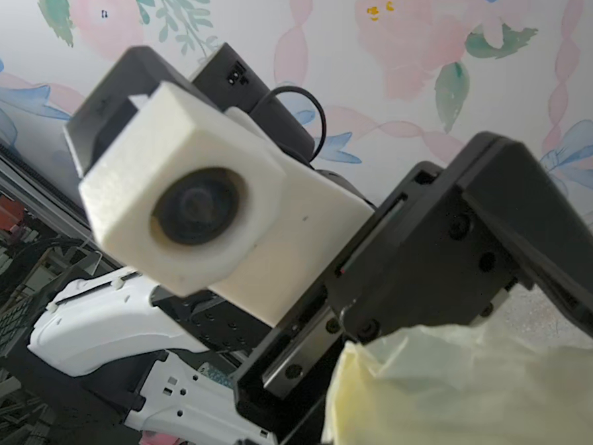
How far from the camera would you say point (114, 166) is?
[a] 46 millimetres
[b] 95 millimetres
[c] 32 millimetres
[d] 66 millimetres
b

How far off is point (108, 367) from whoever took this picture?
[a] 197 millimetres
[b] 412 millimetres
b

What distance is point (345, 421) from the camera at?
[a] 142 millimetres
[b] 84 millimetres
b

